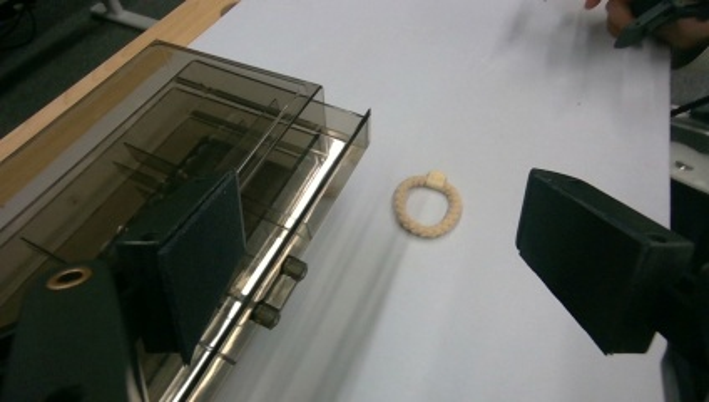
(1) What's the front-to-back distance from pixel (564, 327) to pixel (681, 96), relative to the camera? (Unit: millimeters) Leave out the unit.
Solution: 1092
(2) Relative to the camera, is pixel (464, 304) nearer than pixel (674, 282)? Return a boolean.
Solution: false
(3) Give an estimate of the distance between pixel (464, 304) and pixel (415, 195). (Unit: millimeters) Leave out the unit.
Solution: 95
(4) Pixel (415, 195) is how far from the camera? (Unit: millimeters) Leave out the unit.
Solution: 304
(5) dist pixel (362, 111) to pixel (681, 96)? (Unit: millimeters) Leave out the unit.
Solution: 1577
